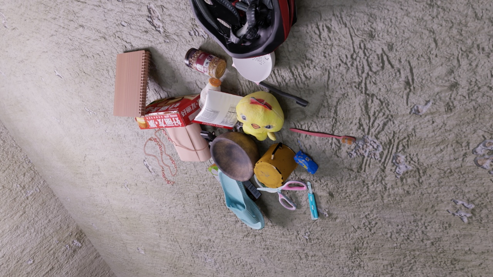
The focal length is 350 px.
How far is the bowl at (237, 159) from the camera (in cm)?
108.2
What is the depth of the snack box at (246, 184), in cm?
123.1
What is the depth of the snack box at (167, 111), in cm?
114.7
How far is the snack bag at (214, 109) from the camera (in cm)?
101.6
